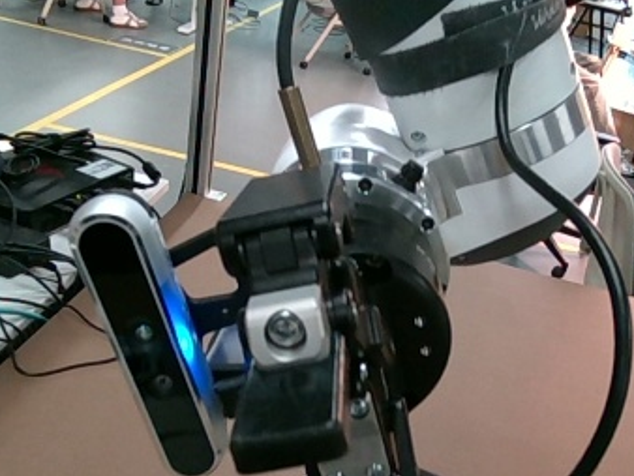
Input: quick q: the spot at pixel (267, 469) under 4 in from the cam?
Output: No.
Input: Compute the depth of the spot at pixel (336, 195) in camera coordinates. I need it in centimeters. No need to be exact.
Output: 24 cm.
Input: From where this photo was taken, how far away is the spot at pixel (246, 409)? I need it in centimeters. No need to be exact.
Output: 19 cm.
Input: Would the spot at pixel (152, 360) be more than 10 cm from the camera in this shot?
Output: Yes.
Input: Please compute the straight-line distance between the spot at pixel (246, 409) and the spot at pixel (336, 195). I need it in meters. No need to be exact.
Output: 0.08 m.
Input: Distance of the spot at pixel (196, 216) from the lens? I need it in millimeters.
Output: 1402 mm.
